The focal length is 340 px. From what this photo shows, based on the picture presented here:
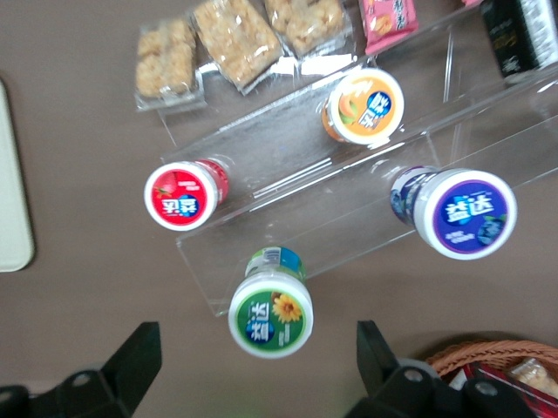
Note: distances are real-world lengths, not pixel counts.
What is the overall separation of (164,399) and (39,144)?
39.5 centimetres

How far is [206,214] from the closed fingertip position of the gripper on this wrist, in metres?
0.133

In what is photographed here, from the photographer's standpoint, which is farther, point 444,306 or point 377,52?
point 444,306

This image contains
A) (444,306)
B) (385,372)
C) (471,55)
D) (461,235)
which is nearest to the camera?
(385,372)

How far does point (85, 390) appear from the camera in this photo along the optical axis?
92 mm

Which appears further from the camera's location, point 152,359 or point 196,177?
point 196,177

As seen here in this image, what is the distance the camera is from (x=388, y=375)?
0.337 ft

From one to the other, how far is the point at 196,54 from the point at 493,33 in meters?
0.303

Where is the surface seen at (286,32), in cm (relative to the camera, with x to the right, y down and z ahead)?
(0.4, -19.0, 35.9)

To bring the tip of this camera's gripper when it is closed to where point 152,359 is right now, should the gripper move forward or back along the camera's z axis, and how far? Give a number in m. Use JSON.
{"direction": "back", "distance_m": 0.023}

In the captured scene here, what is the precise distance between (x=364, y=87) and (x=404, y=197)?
8.6 centimetres

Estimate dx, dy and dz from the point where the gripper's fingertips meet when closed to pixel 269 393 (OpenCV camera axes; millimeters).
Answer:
(-9, 213, 328)

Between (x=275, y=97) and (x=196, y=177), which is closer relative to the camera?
(x=196, y=177)

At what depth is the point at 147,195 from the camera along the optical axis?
265 mm

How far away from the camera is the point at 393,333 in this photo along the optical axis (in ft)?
1.517

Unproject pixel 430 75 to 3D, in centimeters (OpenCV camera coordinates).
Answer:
(17.7, -16.2, 40.2)

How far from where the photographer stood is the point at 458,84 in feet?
1.320

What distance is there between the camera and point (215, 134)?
1.367 feet

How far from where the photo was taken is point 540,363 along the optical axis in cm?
42.3

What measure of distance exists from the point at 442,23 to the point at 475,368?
16.18 inches

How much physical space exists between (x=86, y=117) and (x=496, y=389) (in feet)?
1.582

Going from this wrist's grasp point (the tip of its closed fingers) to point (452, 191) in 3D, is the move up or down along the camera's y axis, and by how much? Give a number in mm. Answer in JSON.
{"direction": "up", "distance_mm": 64}

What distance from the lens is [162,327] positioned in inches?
18.49

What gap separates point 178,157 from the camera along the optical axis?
425mm

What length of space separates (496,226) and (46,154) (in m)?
0.500

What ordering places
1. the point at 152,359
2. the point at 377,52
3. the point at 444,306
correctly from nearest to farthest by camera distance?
the point at 152,359 < the point at 377,52 < the point at 444,306

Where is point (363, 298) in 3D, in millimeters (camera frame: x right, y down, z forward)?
(109, 121, 455)
